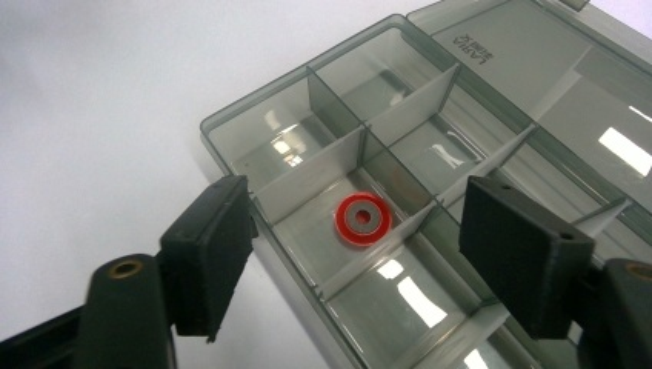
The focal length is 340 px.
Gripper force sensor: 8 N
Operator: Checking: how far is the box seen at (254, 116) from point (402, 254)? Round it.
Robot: around 10 cm
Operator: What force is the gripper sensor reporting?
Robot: 8 N
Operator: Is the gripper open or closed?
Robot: It is open.
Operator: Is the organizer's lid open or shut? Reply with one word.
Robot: Open
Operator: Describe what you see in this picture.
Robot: A translucent grey plastic organizer with several compartments sits on a plain white surface. One compartment holds a small red ring-shaped object with a grey inner ring, and the other compartments in view look empty. Two dark gripper fingers reach in from the left and right.
